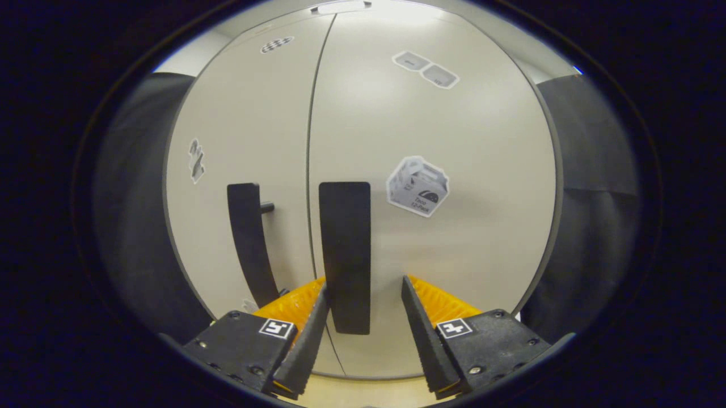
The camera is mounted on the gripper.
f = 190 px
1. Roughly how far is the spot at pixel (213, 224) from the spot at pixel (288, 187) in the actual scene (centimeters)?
11.0cm
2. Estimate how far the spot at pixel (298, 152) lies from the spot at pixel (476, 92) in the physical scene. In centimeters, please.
17.4cm
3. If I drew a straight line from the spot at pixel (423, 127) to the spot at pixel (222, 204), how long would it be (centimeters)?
20.0cm
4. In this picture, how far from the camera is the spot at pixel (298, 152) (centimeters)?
13.2cm
